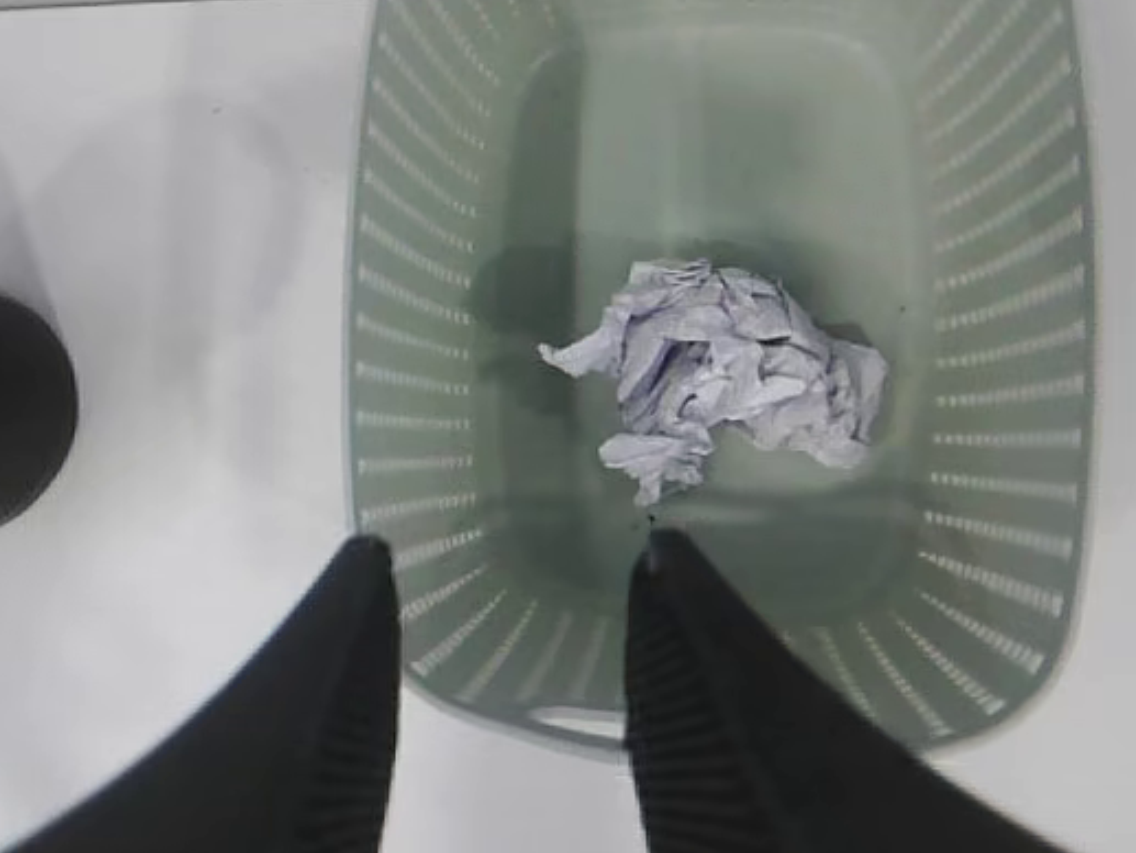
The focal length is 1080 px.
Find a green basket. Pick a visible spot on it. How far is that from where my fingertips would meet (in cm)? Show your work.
Where the fingertips would meet: at (504, 566), depth ≈ 12.1 cm
Green basket: at (469, 293), depth ≈ 32.0 cm
Ahead = object depth − fingertip depth = 32.0 − 12.1 = 19.9 cm
Right of the fingertips ≈ -1.2 cm
Down from the fingertips ≈ -3.9 cm
Straight-line distance = √(ahead² + right² + down²) = √(19.9² + (-1.2)² + (-3.9)²) = 20.3 cm
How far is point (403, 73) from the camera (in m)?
0.269
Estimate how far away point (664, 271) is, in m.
0.293
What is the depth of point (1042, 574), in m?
0.226
